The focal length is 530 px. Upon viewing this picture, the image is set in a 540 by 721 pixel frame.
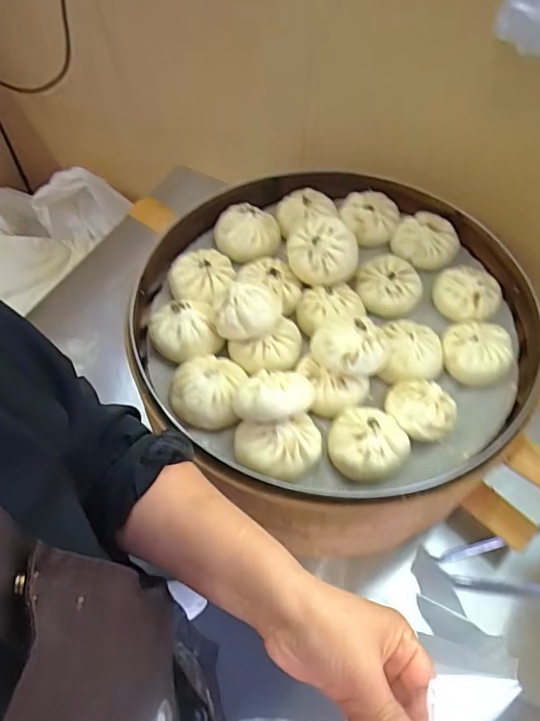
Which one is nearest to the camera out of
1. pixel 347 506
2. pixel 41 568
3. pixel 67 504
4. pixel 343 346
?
pixel 41 568

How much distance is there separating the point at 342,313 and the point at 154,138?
0.727 meters

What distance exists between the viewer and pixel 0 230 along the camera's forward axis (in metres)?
1.166

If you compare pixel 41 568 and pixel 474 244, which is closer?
pixel 41 568

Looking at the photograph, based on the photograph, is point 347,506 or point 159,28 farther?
point 159,28

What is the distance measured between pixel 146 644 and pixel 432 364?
1.520ft

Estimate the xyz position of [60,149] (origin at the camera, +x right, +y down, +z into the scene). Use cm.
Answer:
(-45.8, -45.5, 123.3)

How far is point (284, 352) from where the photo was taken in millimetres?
638

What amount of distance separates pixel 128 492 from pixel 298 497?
198 mm

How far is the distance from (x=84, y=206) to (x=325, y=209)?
25.22 inches

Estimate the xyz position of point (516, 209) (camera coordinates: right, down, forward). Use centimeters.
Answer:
(37.3, -22.3, 81.3)

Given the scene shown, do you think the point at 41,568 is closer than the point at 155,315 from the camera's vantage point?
Yes

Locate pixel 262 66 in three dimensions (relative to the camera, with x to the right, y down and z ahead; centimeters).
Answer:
(-1.0, -44.9, 87.2)

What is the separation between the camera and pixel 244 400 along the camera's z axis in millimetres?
553

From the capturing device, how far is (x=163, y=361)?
643 millimetres

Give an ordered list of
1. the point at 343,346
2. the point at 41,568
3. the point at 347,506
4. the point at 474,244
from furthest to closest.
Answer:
the point at 474,244, the point at 343,346, the point at 347,506, the point at 41,568

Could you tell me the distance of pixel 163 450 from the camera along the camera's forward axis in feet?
1.232

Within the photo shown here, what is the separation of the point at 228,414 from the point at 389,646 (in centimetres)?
31.4

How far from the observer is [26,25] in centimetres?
94.9

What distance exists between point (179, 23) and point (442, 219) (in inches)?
18.35

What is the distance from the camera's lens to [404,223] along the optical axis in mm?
755

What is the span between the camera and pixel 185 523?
0.353 metres

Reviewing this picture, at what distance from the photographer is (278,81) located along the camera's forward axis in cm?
91.0
